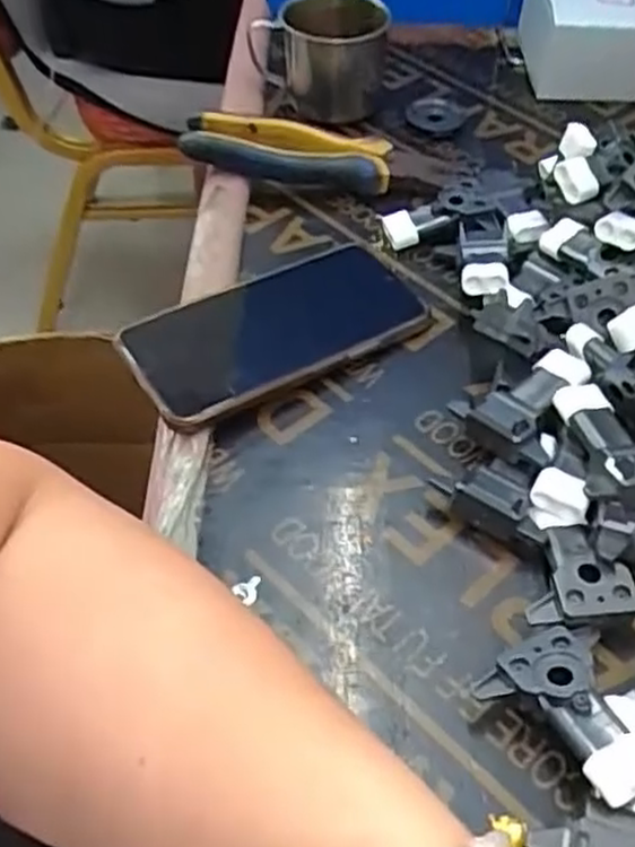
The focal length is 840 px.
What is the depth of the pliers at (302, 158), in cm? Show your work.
Opposite edges: (181, 134), (453, 177)
Actual span parallel to the image plane ≈ 18.5 cm
Span in pixels = √((453 - 181)² + (177 - 134)²) = 275 px
Depth = focal length · actual span / span in pixels = 840 · 18.5 / 275 = 56.5 cm
